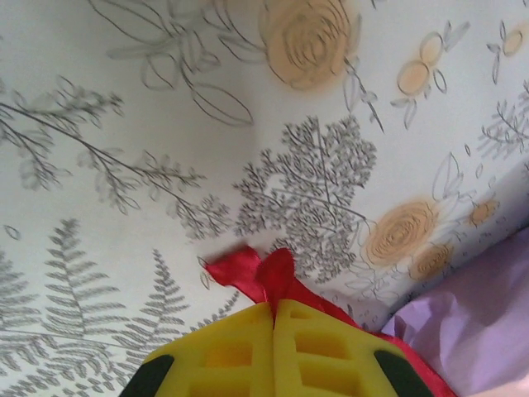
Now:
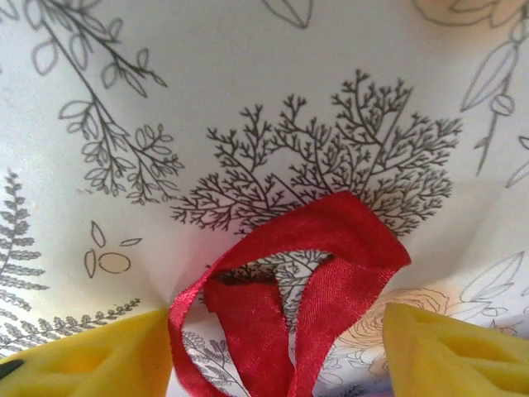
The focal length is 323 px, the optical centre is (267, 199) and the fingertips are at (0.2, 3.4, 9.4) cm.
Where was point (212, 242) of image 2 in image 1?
[261, 238]
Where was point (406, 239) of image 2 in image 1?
[369, 183]
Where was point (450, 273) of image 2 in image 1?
[414, 187]
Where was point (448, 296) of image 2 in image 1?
[425, 201]
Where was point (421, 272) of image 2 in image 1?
[394, 196]
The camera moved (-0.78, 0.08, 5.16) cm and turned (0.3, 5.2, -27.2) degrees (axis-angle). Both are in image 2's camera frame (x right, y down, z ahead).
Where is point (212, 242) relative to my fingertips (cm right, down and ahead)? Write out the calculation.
In image 1: (261, 238)
Lens distortion: small
Without the rotation = (261, 238) rotated by (-0.3, -5.2, 27.2) degrees = (215, 226)
Shift in y = 226 - 242 = -16 px
Pixels from centre = 226 - 199 = 27 px
Depth = (focal length * move down - pixels from centre * move ahead) / shift = (323 * 0.08 - 27 * 5.16) / (-16) = (25.84 - 139.32) / (-16) = -113.48 / (-16) = 7.1 cm
Right of the camera = (x - centre x) * depth / focal length = (212 - 267) * 7.1 / 323 = -1.2 cm
Down from the camera = (y - centre y) * depth / focal length = (242 - 199) * 7.1 / 323 = 0.9 cm
Offset = (right, down, depth) - fingertips = (-1.2, 0.9, 7.1) - (0.2, 3.4, 9.4) = (-1.4, -2.5, -2.3) cm
If I closed now, would that point be between the fingertips? no
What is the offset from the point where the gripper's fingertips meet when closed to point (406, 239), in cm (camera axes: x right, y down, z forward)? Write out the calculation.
In image 1: (369, 183)
Lens distortion: small
Without the rotation = (369, 183) rotated by (-0.3, -5.2, 27.2) degrees = (334, 226)
Shift in x = 334 - 406 = -72 px
Pixels from centre = 334 - 267 = 67 px
Depth = (focal length * move right - pixels from centre * move ahead) / shift = (323 * (-0.78) - 67 * 5.16) / (-72) = (-251.94 - 345.72) / (-72) = -597.66 / (-72) = 8.3 cm
Right of the camera = (x - centre x) * depth / focal length = (406 - 267) * 8.3 / 323 = 3.6 cm
Down from the camera = (y - centre y) * depth / focal length = (239 - 199) * 8.3 / 323 = 1.0 cm
Offset = (right, down, depth) - fingertips = (3.6, 1.0, 8.3) - (0.2, 3.4, 9.4) = (3.4, -2.4, -1.1) cm
If I closed now, would that point be between the fingertips? no
